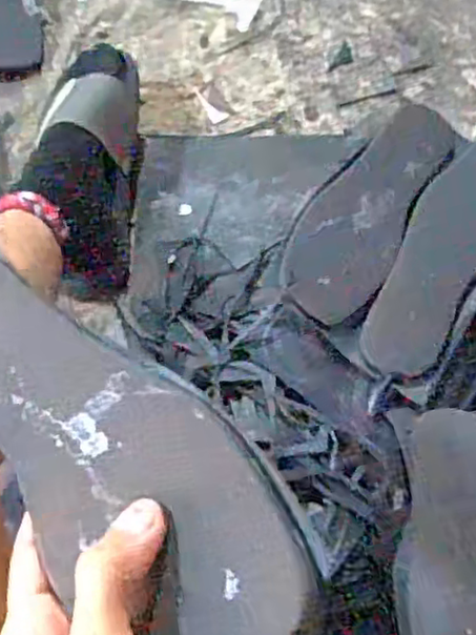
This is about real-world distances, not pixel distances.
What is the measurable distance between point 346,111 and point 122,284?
0.32 m

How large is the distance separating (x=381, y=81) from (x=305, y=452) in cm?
43.2

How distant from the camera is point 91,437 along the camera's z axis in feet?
0.91

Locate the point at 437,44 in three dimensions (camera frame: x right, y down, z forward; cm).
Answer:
(22.5, -30.8, 76.6)

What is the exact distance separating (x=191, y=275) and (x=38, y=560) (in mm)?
421

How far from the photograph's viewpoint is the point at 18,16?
77.3cm

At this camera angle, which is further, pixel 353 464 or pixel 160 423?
pixel 353 464

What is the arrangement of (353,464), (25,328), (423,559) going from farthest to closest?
(353,464), (423,559), (25,328)

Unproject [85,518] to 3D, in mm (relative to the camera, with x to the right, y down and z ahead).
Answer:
(-58, 77, 267)

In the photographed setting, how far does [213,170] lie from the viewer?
716 millimetres

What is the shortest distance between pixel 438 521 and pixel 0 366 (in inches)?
14.12

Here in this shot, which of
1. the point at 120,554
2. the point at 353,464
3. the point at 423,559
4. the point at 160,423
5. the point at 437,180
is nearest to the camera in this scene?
the point at 120,554

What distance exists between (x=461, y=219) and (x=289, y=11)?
340mm

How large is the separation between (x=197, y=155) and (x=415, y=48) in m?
0.28

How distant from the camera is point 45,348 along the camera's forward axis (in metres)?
0.30

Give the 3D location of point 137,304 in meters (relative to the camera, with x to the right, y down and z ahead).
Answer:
(-0.096, -0.013, 0.656)

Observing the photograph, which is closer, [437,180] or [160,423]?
[160,423]

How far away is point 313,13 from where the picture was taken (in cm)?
78.5

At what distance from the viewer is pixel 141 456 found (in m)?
0.27

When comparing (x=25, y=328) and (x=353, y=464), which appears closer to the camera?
(x=25, y=328)

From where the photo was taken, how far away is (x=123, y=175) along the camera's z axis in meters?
0.68

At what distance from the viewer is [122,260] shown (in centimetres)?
66.5

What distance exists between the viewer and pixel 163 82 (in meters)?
0.76
